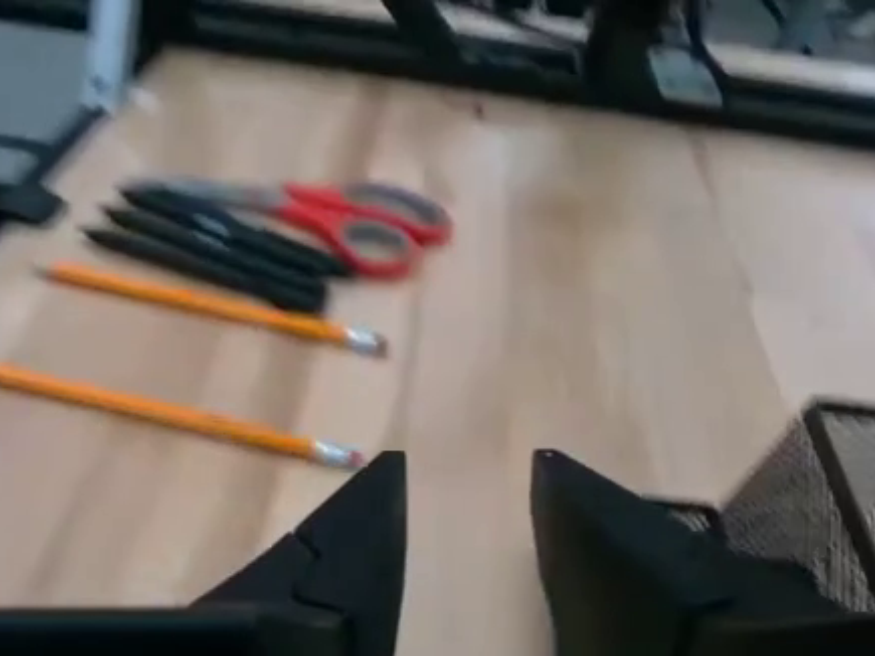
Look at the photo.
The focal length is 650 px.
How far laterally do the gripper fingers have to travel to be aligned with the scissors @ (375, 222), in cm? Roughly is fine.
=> left 3
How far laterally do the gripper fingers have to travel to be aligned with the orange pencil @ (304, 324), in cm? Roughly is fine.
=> left 6
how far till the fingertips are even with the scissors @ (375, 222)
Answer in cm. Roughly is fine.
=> 27
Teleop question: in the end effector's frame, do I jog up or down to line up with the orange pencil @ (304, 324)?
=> down
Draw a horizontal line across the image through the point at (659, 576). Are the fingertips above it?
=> yes
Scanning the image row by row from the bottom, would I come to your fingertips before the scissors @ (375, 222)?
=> yes
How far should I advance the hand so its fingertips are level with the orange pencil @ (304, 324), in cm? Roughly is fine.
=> 20
